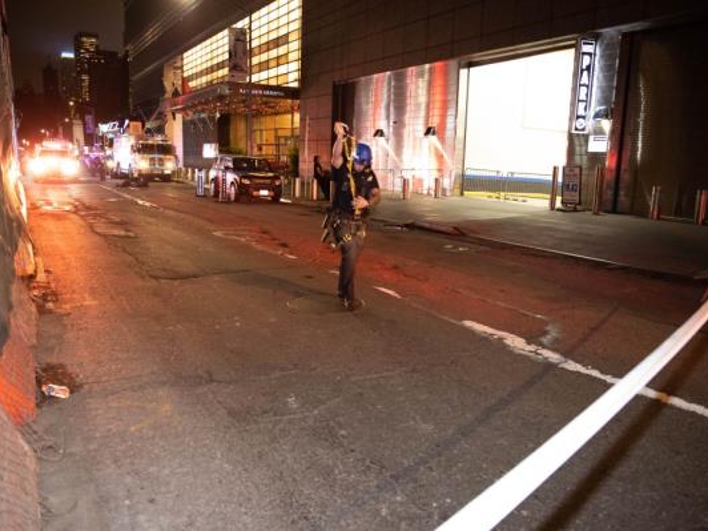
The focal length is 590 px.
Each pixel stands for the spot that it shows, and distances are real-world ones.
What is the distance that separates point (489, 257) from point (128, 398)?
8.25 meters

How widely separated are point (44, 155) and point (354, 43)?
58.7 ft

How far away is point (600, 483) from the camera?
3362mm

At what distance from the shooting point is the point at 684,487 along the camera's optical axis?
3355 mm

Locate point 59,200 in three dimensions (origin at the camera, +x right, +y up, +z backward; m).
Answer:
(-10.71, 2.37, -21.44)

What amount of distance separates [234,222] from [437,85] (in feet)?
46.2

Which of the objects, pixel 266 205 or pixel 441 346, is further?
pixel 266 205

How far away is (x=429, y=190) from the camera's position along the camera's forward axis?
26712 millimetres

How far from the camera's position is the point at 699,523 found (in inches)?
119

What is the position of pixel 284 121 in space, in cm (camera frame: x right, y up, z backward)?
(-525, 1079, -4454)

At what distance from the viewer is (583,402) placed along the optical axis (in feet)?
14.7

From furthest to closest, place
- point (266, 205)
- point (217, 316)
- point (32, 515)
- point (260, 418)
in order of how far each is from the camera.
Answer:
point (266, 205), point (217, 316), point (260, 418), point (32, 515)

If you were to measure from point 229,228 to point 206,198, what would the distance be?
10047mm

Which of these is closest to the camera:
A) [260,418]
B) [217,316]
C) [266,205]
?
[260,418]

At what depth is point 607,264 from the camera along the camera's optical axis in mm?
10960

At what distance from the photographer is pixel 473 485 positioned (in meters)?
3.33

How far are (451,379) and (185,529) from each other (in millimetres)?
2589

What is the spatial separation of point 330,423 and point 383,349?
166 cm

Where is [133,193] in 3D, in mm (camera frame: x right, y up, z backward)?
(-9612, 3135, -25799)

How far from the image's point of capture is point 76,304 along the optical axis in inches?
280

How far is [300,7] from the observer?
3559 cm

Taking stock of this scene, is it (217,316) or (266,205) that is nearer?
(217,316)

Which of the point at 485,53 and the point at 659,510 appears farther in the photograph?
the point at 485,53
